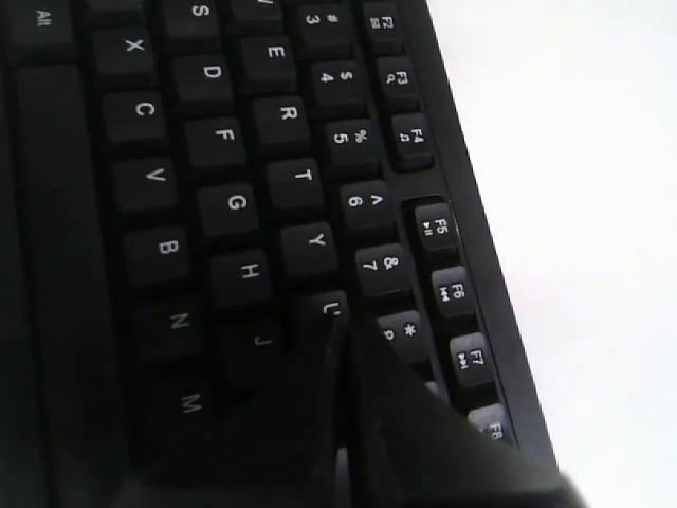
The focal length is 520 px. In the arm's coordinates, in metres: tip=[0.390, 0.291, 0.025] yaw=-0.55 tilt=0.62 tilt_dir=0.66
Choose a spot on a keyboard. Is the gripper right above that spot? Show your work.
Keyboard: at (213, 191)
Spot straight below the gripper: (328, 375)
Gap right in the image: about -0.032 m
Gap up in the image: about 0.046 m
Image right, in the arm's axes = (cos(yaw), sin(yaw)) = (cos(-0.55), sin(-0.55)) = (0.853, -0.523)
Image up, in the arm's axes = (-sin(yaw), cos(yaw)) = (0.523, 0.853)
Move = gap right * image right + gap up * image up = -0.032 * (0.853, -0.523) + 0.046 * (0.523, 0.853) = (-0.003, 0.056) m
New position = tip + move = (0.390, 0.291) + (-0.003, 0.056) = (0.387, 0.347) m
Length of the move = sqrt((-0.003)^2 + 0.056^2) = 0.056 m
Lined up (within 0.02 m)? 0.056 >= 0.02, so no
